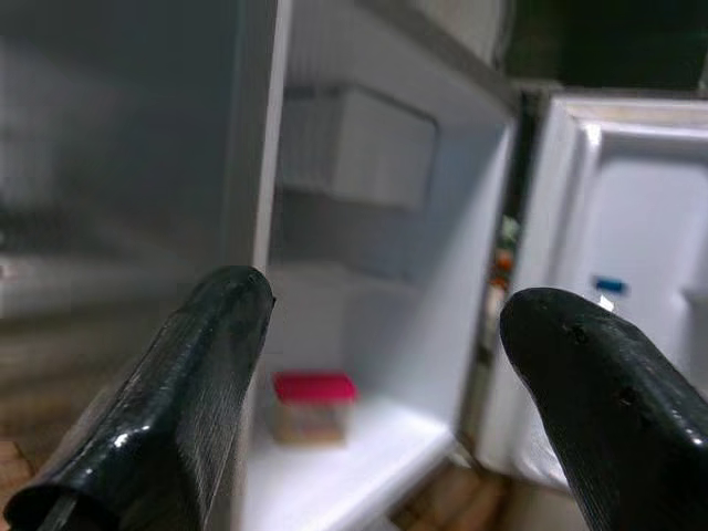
Input: Estimate depth: the red-lidded container near (313, 404).
Options: 0.926 m | 0.264 m | 0.494 m | 0.141 m
Output: 0.494 m
Input: Under 0.11 m from the camera, the point at (254, 239)?
Options: No | Yes
Output: No
Input: Give the 3D distance separating the red-lidded container near (313, 404) and the point at (509, 176).
Options: 0.328 m | 0.174 m
Output: 0.328 m
